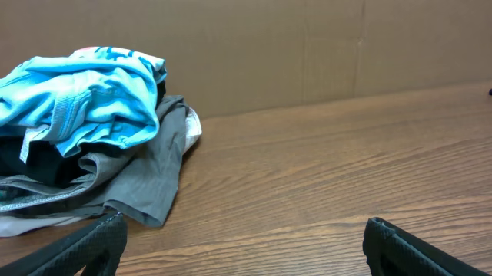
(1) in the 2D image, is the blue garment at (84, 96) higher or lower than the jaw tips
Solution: The blue garment at (84, 96) is higher in the 2D image.
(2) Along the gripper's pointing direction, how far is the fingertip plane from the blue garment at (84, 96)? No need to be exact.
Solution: The blue garment at (84, 96): 182 millimetres.
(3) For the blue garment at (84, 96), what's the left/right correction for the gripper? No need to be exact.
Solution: Estimate: 170 millimetres left.
